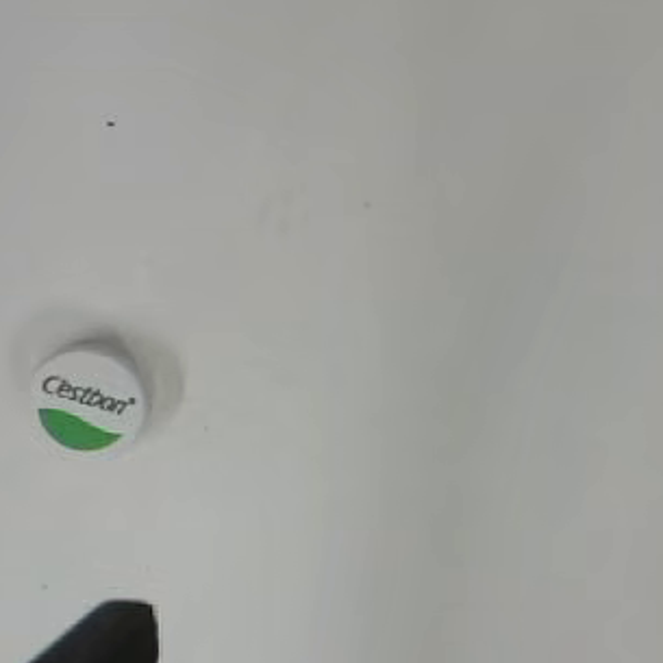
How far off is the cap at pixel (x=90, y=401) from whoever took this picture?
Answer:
28.9 centimeters
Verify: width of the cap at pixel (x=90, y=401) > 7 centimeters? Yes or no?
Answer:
No
